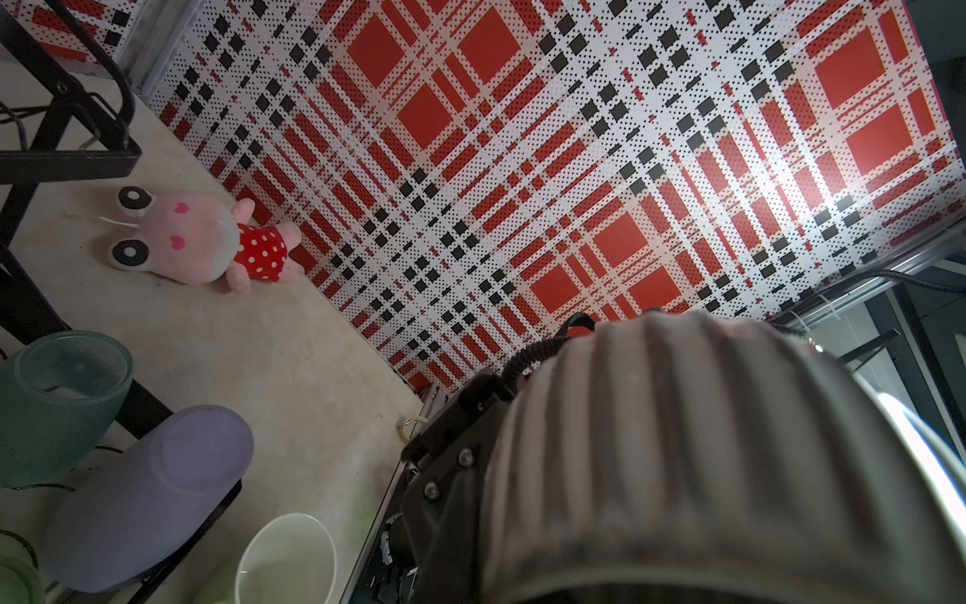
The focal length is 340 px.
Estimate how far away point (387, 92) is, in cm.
55.5
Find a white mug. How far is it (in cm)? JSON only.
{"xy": [283, 569], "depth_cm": 32.7}
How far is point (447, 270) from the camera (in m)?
0.659
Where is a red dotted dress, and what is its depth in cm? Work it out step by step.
Position in the image: (263, 252)
Opposite edges: (258, 279), (264, 227)
Size in pixels = sqrt((264 - 258)**2 + (279 - 227)**2) = 52 px
True size ~ 7.3 cm
Distance from the camera = focal length * true size / size in pixels = 340 * 7.3 / 52 = 47.7 cm
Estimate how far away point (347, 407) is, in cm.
54.1
